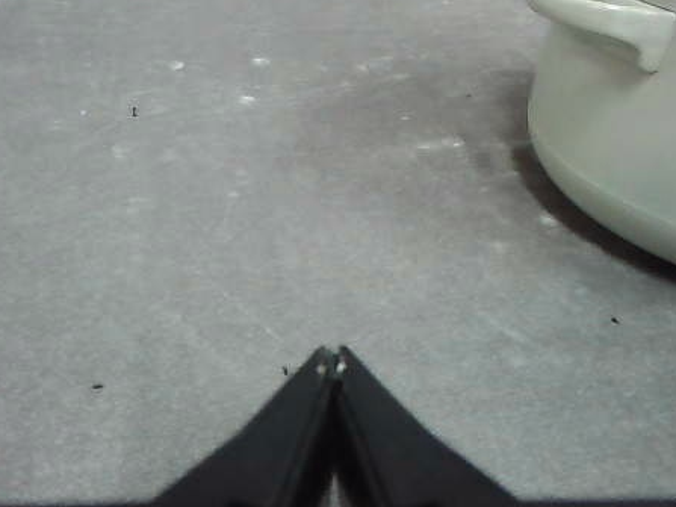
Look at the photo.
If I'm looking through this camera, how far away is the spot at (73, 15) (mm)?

Approximately 615 millimeters.

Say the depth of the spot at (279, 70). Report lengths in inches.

20.7 inches from the camera.

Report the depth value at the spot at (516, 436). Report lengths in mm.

Around 255 millimeters.

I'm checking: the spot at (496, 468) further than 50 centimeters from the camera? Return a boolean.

false

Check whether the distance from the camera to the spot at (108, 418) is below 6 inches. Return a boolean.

false

